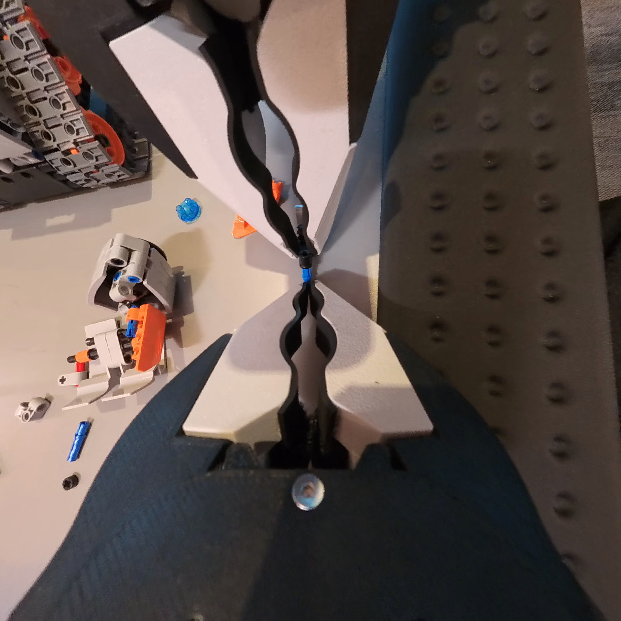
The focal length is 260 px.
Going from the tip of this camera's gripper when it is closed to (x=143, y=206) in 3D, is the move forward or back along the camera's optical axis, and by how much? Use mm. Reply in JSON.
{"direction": "forward", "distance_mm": 37}

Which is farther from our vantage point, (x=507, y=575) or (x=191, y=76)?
(x=191, y=76)

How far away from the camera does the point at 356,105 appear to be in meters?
0.082

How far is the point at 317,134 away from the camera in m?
0.089

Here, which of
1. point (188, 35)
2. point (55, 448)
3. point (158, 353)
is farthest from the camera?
point (55, 448)

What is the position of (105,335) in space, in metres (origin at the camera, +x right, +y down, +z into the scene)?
(-0.125, 0.016, 0.159)

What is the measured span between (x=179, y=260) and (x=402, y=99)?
0.541ft

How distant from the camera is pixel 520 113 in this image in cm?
13.0

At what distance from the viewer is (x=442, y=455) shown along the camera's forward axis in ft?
0.192

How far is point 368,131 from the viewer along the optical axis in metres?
0.166

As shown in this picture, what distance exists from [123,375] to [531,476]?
0.214 m

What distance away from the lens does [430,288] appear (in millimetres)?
124

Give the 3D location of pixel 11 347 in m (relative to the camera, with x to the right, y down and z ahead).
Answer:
(-0.217, 0.027, 0.189)

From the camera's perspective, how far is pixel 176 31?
7.1 centimetres

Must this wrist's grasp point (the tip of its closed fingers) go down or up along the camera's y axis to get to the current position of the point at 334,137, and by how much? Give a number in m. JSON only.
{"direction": "up", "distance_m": 0.044}

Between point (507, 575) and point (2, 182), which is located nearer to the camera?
point (507, 575)

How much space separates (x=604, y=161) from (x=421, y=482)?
1301mm

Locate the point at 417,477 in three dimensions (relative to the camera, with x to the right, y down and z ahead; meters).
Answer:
(0.021, 0.033, 0.051)

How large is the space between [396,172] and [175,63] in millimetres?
106

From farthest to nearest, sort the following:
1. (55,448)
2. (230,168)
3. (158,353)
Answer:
1. (55,448)
2. (158,353)
3. (230,168)

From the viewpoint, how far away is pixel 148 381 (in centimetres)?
15.1

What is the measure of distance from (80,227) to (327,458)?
0.777 feet

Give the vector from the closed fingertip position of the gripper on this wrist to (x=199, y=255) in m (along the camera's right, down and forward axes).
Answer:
(-0.075, -0.021, 0.023)

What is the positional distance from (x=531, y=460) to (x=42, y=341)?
29.5cm

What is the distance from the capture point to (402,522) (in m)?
0.045

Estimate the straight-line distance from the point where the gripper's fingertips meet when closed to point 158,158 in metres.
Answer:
0.153

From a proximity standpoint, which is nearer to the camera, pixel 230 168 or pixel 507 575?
pixel 507 575
